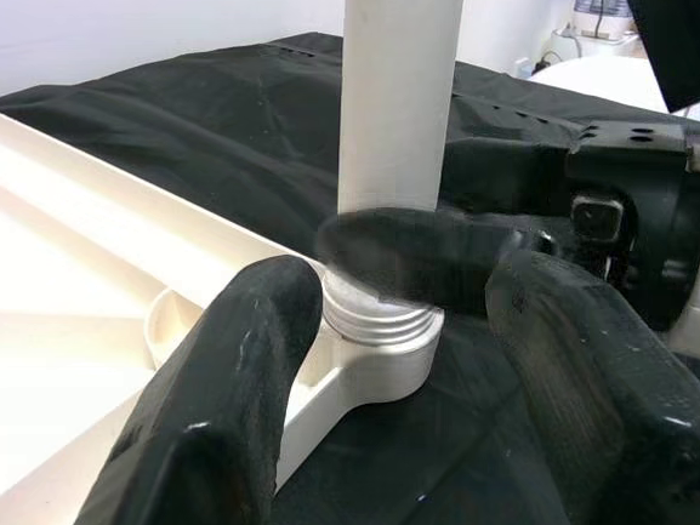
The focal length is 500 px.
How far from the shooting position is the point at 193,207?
0.752 ft

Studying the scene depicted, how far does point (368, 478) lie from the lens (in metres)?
0.168

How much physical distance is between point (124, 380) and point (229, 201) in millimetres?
138

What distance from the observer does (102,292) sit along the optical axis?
8.68 inches

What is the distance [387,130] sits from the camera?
5.32 inches

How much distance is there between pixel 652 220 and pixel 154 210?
8.41 inches

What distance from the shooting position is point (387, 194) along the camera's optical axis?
0.143 m

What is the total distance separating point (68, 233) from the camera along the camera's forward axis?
0.240m

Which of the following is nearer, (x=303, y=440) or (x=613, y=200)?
(x=613, y=200)

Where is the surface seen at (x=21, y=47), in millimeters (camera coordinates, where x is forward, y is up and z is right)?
(435, 193, -294)

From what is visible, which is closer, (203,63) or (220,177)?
(220,177)

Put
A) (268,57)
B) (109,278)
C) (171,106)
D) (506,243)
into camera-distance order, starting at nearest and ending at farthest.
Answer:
(506,243), (109,278), (171,106), (268,57)

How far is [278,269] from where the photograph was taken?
0.304ft

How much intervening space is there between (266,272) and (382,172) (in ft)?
0.204

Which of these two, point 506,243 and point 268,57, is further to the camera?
point 268,57

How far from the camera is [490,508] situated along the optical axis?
0.161 meters

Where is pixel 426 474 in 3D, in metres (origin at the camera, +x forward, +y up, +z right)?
(0.170, -0.073, 0.026)

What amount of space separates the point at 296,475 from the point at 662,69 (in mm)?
164

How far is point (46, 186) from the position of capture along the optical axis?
0.899 feet

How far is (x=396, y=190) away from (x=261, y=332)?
82mm

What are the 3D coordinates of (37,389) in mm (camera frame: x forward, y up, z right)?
(184, -47, -117)

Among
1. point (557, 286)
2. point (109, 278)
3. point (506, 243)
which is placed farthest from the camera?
point (109, 278)

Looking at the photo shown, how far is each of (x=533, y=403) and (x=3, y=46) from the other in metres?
0.525
